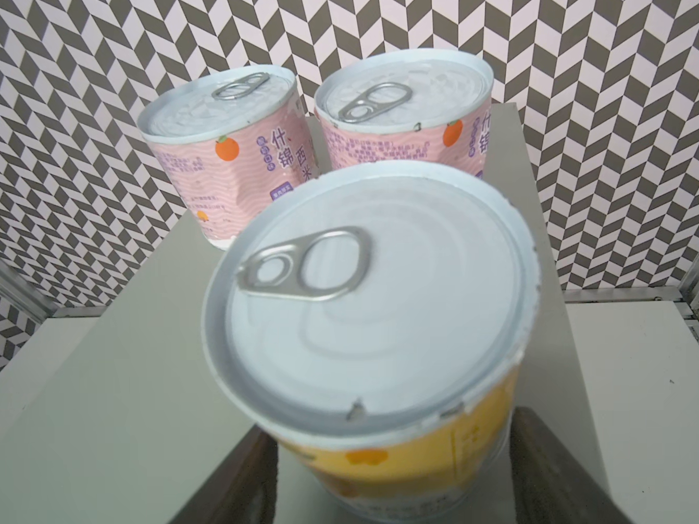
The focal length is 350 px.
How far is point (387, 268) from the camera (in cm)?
7.4
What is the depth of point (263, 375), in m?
0.063
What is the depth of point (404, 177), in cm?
9.5
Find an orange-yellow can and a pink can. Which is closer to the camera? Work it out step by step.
Orange-yellow can: at (372, 295), depth ≈ 7.0 cm
Pink can: at (223, 129), depth ≈ 14.3 cm
Depths: 7.0 < 14.3
Closer to the camera: orange-yellow can
